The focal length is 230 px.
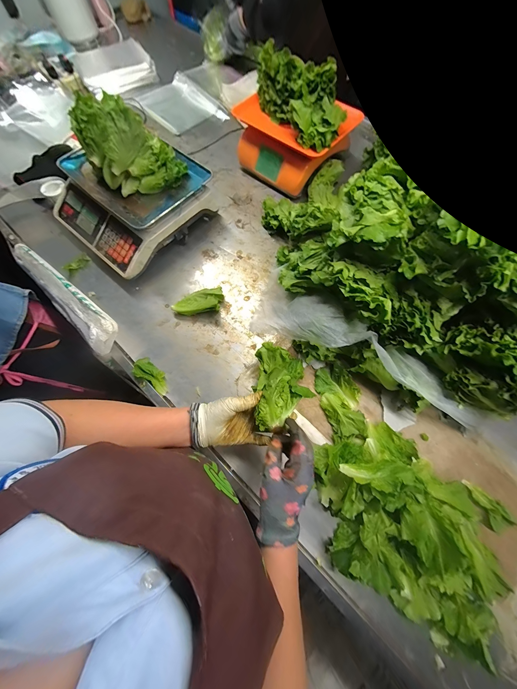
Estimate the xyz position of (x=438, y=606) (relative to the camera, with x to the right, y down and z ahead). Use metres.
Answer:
(0.287, 0.419, 0.362)

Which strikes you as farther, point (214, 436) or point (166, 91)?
point (166, 91)

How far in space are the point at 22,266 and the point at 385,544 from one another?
96.8 cm

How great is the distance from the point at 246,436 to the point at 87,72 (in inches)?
51.41

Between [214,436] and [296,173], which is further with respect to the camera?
[296,173]

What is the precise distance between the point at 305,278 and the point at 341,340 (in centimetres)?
14.7

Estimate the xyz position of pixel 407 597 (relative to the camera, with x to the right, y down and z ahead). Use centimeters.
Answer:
(23.7, 40.2, 35.9)

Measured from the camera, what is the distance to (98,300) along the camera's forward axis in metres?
0.56

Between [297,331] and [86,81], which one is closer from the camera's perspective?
[297,331]

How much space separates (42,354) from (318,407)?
73.2 centimetres

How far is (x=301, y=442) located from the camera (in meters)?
0.30

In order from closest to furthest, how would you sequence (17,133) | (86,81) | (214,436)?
(214,436)
(17,133)
(86,81)

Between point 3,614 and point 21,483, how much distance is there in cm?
7.1

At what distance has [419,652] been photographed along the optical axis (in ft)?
1.15

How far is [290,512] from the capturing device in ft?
0.91

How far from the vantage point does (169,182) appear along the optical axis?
0.52m

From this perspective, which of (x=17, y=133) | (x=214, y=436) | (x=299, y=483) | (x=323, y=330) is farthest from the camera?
(x=17, y=133)

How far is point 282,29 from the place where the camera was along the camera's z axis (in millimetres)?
700

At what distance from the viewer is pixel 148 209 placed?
537 millimetres

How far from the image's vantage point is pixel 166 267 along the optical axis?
605 millimetres

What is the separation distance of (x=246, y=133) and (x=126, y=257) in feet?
1.55

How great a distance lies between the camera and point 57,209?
595 millimetres

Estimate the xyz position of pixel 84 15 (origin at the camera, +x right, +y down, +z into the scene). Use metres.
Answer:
(-0.658, -1.247, 0.856)
